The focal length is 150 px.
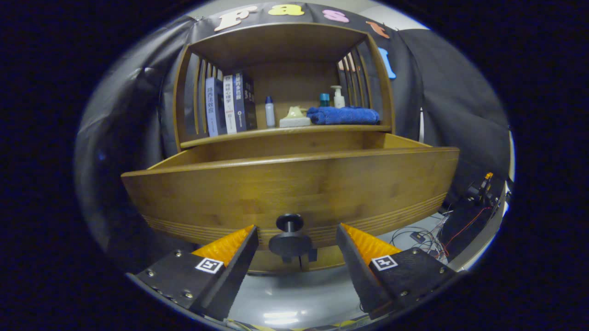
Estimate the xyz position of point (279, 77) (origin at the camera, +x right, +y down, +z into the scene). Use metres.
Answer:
(-0.081, -0.482, 0.542)

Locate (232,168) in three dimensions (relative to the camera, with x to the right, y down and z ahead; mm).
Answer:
(-57, -4, 121)

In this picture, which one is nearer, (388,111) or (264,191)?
(264,191)

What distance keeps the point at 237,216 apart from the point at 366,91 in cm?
49.2

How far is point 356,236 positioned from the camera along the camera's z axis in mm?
114

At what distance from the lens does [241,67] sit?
1.632 ft

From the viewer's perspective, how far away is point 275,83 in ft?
1.810

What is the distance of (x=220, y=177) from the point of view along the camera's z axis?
0.124 meters

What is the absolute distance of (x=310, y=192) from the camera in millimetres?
135

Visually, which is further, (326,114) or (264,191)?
(326,114)

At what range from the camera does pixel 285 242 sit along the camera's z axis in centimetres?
12.2

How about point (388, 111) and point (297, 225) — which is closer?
point (297, 225)

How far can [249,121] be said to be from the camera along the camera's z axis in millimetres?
500

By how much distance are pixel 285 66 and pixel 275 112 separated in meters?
0.271

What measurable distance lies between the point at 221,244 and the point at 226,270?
3.8cm

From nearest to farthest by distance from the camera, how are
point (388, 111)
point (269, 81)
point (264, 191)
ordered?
point (264, 191) < point (388, 111) < point (269, 81)

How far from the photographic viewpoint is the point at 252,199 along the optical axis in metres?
0.134

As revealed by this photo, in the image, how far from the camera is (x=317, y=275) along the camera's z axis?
398mm

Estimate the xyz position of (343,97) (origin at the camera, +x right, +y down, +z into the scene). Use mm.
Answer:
(195, -361, 542)

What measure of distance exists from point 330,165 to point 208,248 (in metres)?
0.128

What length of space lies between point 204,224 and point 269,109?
0.491m

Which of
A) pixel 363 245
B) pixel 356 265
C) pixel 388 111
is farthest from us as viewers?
pixel 388 111

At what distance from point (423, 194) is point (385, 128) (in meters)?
0.234
